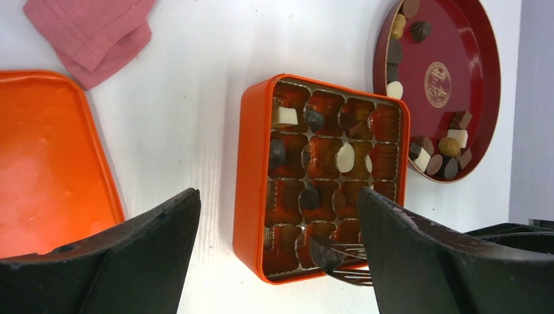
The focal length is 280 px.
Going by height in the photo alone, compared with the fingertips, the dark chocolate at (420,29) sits higher.
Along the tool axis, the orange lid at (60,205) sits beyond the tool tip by 2.6 cm.
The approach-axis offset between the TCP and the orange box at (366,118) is 15.1 cm.
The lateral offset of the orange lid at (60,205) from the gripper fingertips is 16.3 cm to the left.
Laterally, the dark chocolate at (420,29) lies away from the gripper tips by 19.8 cm to the right.
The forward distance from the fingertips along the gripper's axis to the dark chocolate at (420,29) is 30.5 cm.
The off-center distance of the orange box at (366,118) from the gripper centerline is 9.7 cm to the right.
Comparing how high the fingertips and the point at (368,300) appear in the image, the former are higher.
